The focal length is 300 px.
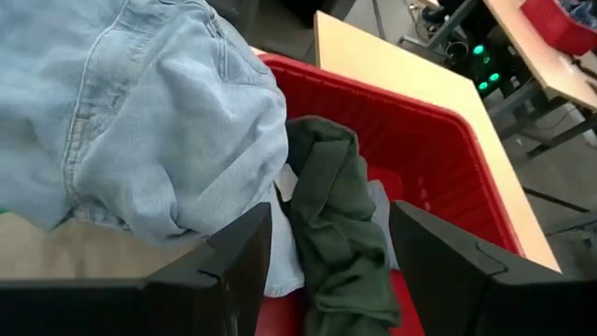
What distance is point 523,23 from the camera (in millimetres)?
2428

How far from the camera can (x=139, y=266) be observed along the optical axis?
0.369 m

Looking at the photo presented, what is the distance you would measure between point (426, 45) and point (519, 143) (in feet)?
4.824

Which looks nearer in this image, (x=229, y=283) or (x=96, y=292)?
(x=96, y=292)

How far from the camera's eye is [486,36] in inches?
120.86

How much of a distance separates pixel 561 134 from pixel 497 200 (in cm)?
327.5

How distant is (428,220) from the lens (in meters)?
0.085

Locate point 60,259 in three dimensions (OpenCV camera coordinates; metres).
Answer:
(-0.273, 0.103, 0.342)

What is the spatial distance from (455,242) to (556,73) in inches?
107.15

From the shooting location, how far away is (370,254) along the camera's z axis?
0.376 metres

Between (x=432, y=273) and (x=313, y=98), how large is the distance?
19.26 inches

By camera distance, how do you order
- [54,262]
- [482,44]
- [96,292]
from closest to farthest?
1. [96,292]
2. [54,262]
3. [482,44]

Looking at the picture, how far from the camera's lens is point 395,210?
10.5cm

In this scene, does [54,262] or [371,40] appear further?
[371,40]

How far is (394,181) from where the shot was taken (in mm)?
701

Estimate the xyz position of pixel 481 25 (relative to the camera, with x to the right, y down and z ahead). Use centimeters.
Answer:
(194.2, -151.9, 317.6)

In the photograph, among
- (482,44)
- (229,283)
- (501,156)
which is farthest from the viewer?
(482,44)

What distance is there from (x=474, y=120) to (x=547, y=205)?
2.153m

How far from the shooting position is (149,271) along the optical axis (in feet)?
1.219

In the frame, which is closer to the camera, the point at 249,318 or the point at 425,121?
the point at 249,318

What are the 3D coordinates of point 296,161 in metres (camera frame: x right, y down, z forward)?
(-0.004, -0.010, 0.455)

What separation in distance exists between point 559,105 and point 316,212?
9.708 feet

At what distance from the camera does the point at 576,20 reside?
2.260 m
